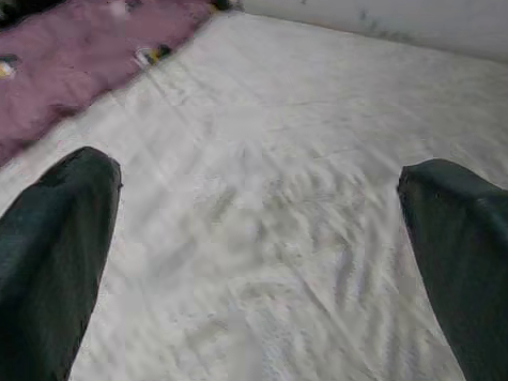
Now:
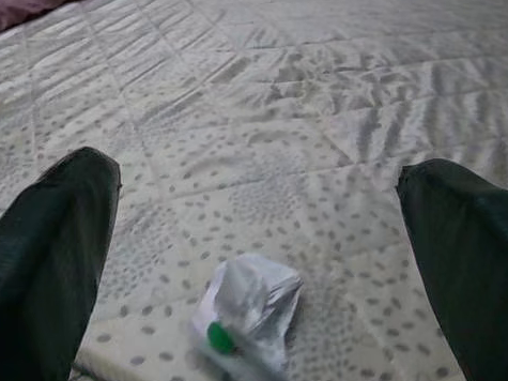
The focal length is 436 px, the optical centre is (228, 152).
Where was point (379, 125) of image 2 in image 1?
[353, 268]
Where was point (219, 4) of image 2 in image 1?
[205, 114]
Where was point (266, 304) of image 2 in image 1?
out of view
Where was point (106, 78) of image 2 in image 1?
hidden
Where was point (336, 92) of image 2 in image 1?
[314, 228]
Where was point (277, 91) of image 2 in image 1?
[262, 230]
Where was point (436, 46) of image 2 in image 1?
[402, 160]
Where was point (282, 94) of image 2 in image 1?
[267, 233]
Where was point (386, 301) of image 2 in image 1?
out of view
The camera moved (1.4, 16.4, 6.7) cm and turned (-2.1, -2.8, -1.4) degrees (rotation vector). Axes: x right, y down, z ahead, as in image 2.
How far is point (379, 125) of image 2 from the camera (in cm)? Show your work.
Same point in image 1: (353, 268)
Lens distortion: small
Corrected for the turn = (353, 268) rotated by (2.1, 2.8, 1.4) degrees = (372, 256)
Shift in y = 256 − 125 = 131 px
Pixels from centre = 256 − 152 = 104 px
Depth = (focal length × move down − pixels from centre × move ahead) / shift = (436 × 16.4 − 104 × 6.7) / 131 = (7150.4 − 696.8) / 131 = 6453.6 / 131 = 49.3 cm
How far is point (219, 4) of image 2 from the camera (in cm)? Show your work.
Same point in image 1: (205, 114)
Lens distortion: small
Corrected for the turn = (205, 114) rotated by (2.1, 2.8, 1.4) degrees = (227, 98)
Shift in y = 98 − 4 = 94 px
Pixels from centre = 98 − 152 = -54 px
Depth = (focal length × move down − pixels from centre × move ahead) / shift = (436 × 16.4 − (-54) × 6.7) / 94 = (7150.4 − (-361.8)) / 94 = 7512.2 / 94 = 79.9 cm
